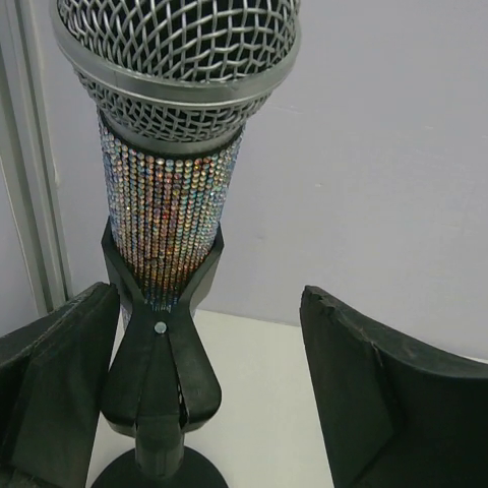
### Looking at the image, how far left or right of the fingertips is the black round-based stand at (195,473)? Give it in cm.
About 1.4 cm left.

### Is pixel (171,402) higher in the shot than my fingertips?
No.

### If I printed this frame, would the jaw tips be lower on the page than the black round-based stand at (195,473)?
No.

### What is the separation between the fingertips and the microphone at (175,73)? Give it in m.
I estimate 0.092 m.

